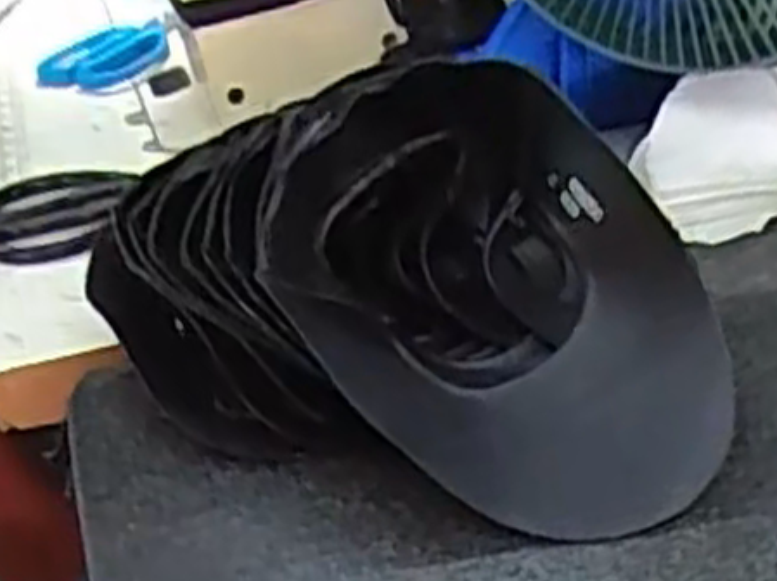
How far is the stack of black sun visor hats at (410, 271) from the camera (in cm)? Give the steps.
Opposite edges: (86, 295), (710, 295)
True size ≈ 26.7 cm
Size in pixels = 710 − 86 = 624 px
Focal length ≈ 1290 px
Depth = focal length × true size / size in pixels = 1290 × 26.7 / 624 = 55.2 cm
